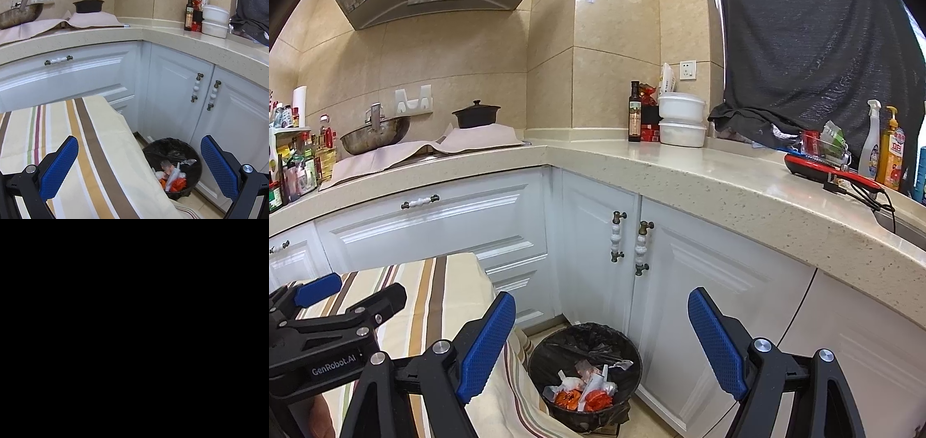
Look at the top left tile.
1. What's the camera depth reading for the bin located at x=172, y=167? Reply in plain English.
Measured from the camera, the bin located at x=172, y=167 is 603 mm away.
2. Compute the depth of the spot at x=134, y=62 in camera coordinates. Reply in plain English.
The distance from the camera to the spot at x=134, y=62 is 747 mm.
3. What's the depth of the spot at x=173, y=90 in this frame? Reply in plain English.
The camera depth at the spot at x=173, y=90 is 641 mm.
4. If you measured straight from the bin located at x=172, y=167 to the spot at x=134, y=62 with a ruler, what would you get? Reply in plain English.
Straight-line distance, the bin located at x=172, y=167 to the spot at x=134, y=62: 541 mm.
